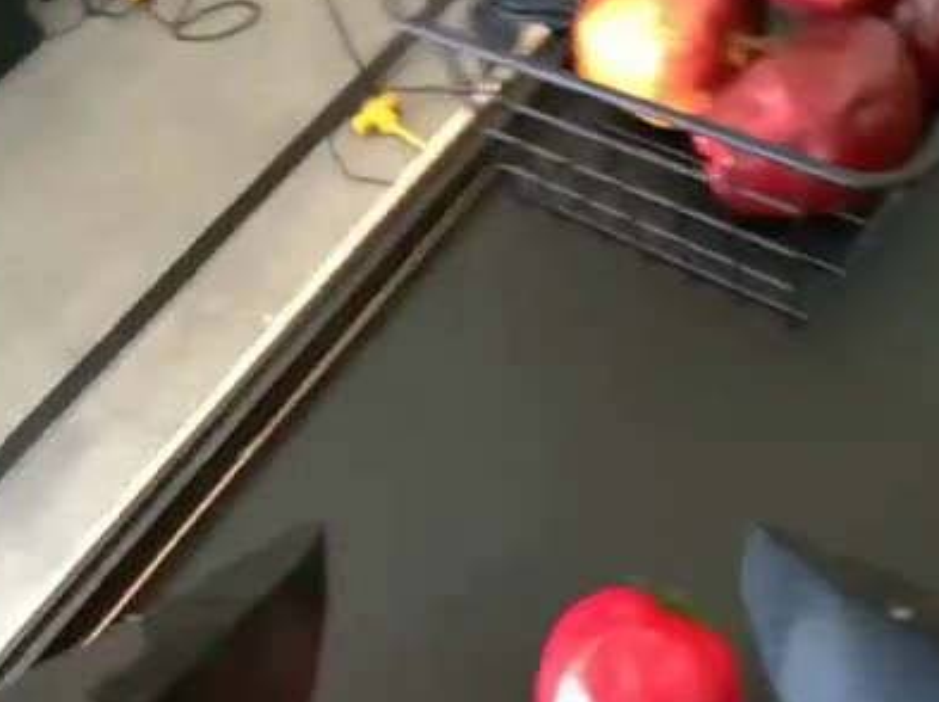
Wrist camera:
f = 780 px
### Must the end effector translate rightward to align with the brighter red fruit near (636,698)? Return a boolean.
True

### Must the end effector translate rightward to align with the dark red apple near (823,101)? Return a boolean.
True

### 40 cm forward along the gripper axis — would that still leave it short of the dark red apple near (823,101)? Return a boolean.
False

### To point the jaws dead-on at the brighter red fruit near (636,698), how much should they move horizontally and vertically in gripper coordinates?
3.9 cm right and 10.1 cm down.

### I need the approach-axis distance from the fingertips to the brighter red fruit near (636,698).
9.1 cm.

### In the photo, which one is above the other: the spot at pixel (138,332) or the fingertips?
The spot at pixel (138,332).

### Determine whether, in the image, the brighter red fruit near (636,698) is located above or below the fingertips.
Below.

